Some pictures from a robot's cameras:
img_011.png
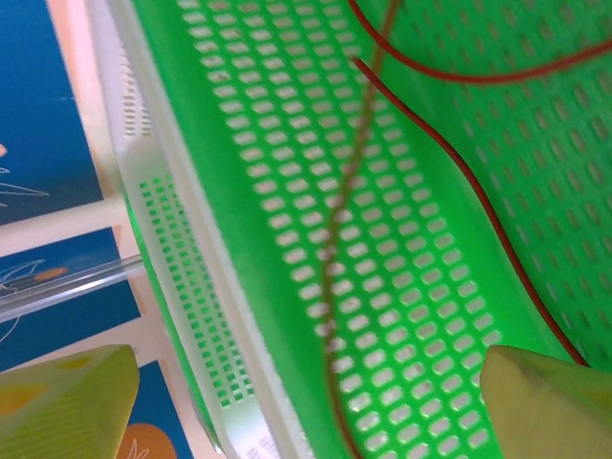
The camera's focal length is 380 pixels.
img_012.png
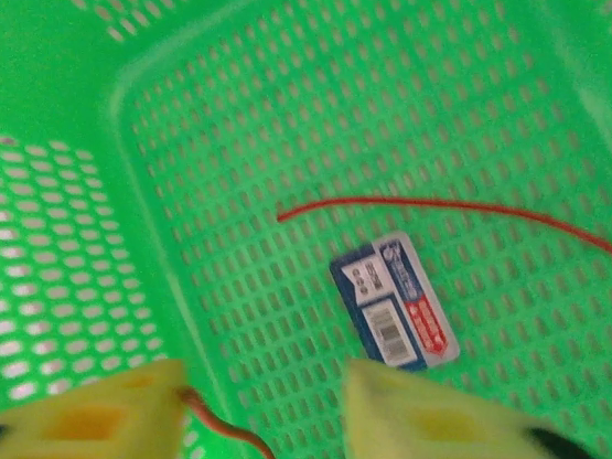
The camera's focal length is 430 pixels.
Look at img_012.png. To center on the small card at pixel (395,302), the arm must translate right.
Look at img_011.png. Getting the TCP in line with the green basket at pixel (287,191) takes 0.9 cm left and 1.9 cm up.
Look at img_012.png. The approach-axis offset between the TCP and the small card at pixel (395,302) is 7.5 cm.
